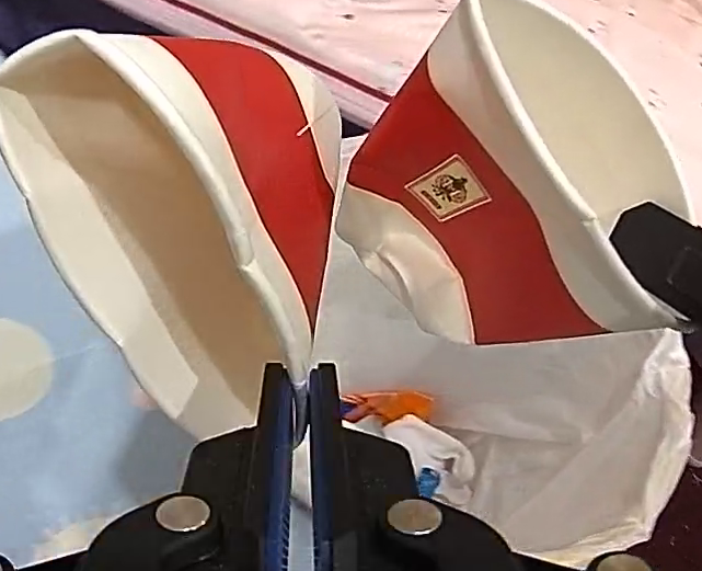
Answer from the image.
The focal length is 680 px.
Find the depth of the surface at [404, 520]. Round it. 8 cm
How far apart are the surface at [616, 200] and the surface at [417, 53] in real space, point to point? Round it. 29 cm
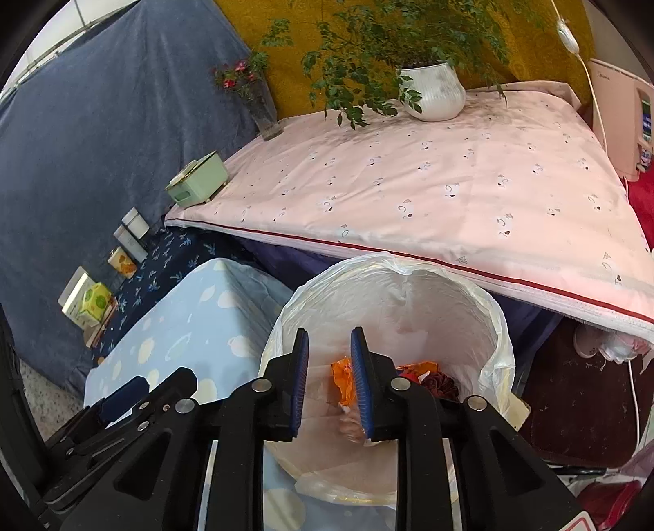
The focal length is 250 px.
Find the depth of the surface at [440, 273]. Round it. 24 cm
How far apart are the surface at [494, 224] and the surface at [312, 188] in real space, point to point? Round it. 31 cm
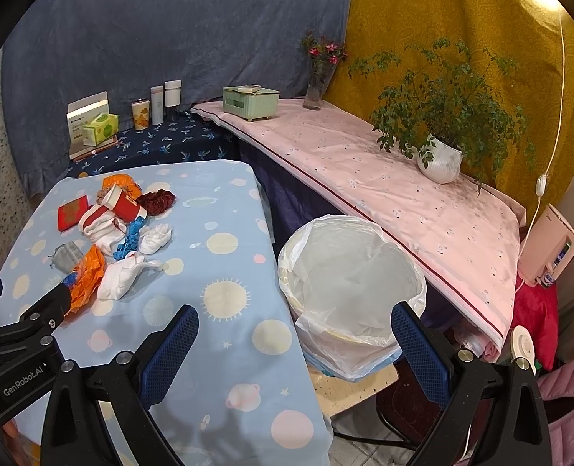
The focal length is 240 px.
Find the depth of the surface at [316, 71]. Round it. 101 cm
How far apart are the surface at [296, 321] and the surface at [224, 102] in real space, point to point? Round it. 86 cm
